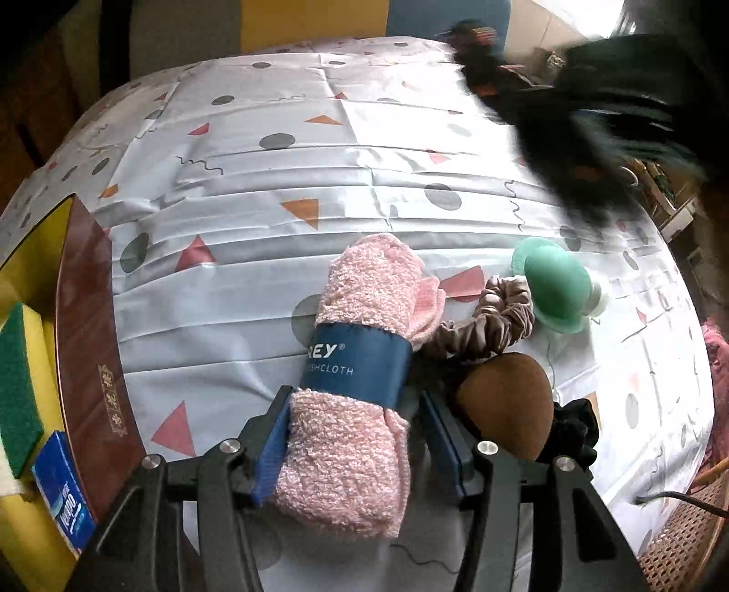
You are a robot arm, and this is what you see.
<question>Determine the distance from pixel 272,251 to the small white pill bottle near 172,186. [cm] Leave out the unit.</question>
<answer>no small white pill bottle visible</answer>
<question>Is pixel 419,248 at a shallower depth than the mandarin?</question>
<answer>mandarin not found</answer>
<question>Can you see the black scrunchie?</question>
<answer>yes</answer>
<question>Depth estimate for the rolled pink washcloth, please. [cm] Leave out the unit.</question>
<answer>9.0</answer>
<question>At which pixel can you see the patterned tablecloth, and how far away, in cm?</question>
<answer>255,191, 16.9cm</answer>
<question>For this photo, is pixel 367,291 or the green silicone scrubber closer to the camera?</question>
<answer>pixel 367,291</answer>
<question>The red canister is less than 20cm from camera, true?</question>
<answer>red canister not found</answer>
